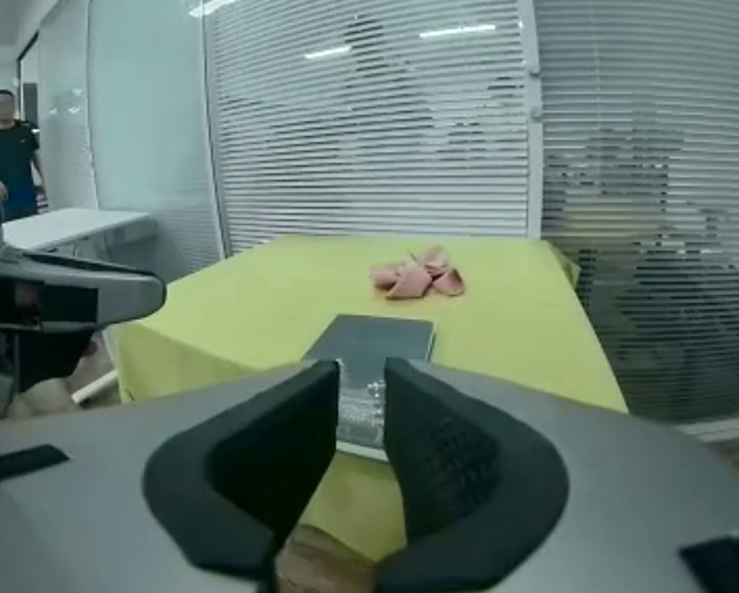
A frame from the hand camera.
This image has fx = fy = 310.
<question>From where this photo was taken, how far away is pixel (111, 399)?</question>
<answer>About 50.1 in.</answer>
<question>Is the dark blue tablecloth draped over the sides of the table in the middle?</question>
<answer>The tablecloth is yellow-green, not dark blue.</answer>
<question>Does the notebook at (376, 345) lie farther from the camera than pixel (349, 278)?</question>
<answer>Nope.</answer>
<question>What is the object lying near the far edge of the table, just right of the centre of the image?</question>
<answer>It appears to be a crumpled piece of pink cloth.</answer>
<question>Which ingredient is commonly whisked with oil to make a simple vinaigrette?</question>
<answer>Vinegar</answer>
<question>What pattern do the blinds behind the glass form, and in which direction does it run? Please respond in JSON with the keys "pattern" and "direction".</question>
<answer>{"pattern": "stripes", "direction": "horizontal"}</answer>
